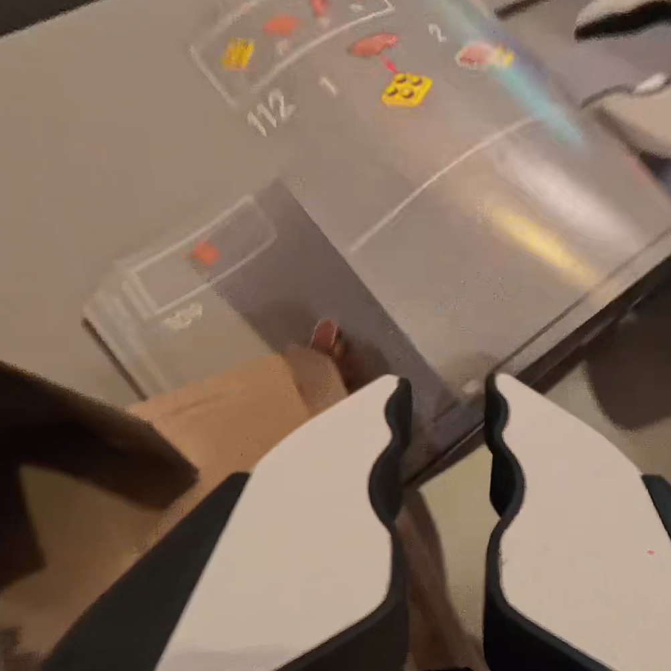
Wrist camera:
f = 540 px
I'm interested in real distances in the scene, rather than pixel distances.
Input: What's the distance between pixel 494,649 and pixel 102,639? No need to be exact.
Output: 5 centimetres
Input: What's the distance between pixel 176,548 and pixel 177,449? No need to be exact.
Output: 12 centimetres
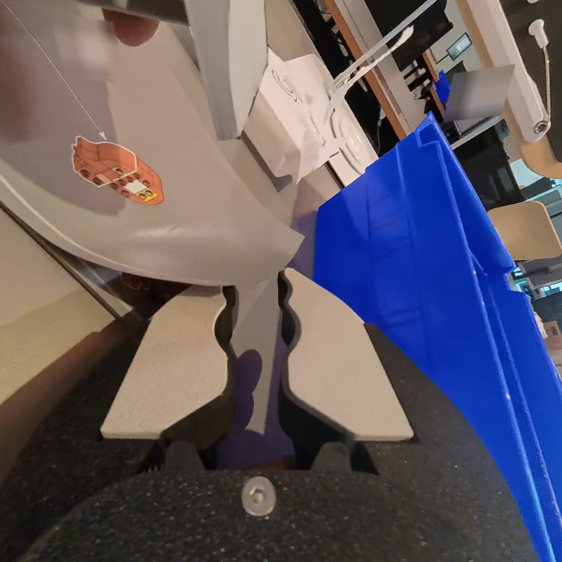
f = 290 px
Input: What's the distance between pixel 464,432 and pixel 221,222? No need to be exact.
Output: 15 centimetres
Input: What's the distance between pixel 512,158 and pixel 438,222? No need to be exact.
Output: 381 centimetres
